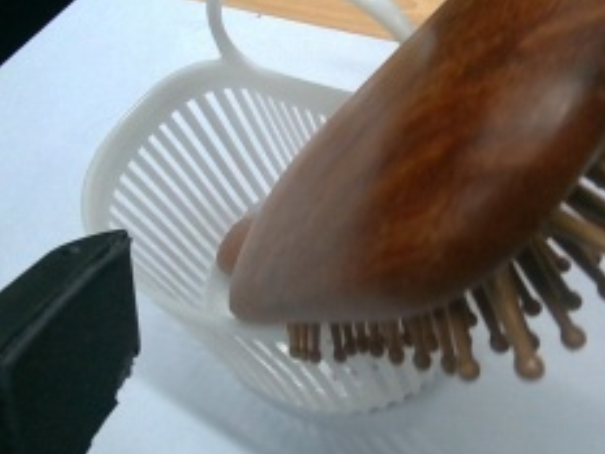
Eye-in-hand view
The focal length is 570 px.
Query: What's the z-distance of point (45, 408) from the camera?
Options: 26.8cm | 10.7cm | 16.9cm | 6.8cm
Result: 6.8cm
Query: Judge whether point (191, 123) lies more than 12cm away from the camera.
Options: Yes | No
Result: Yes
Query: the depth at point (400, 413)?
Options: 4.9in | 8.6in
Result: 8.6in
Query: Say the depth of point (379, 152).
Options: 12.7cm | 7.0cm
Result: 7.0cm
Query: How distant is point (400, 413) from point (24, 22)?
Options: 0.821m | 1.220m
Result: 1.220m
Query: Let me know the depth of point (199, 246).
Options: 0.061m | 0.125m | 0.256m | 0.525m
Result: 0.256m
